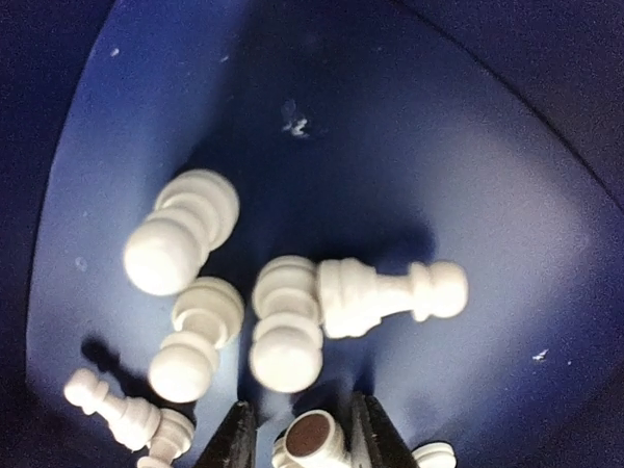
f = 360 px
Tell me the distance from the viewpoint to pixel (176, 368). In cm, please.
That's 7 centimeters.
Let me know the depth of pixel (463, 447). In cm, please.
About 11 centimeters from the camera.
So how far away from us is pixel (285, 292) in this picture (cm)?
Looks like 8 centimeters.
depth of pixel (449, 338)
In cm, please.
Around 9 centimeters.
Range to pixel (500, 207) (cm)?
Close to 8 centimeters.
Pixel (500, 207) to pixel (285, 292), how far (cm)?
Looks like 6 centimeters.
